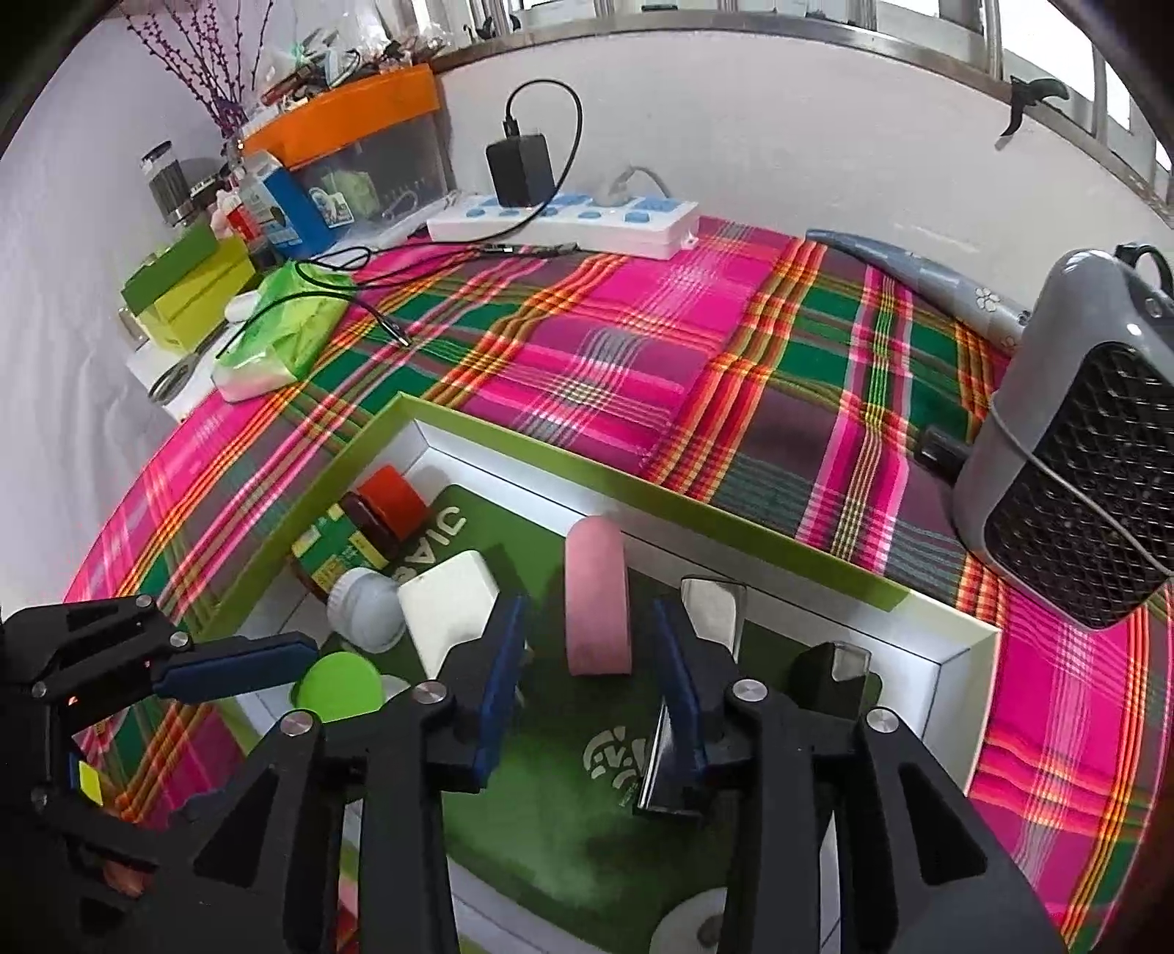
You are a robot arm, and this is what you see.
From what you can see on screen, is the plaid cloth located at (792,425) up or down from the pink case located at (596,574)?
up
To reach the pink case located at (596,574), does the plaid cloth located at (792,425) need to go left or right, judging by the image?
left
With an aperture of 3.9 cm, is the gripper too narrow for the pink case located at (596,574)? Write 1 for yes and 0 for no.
0
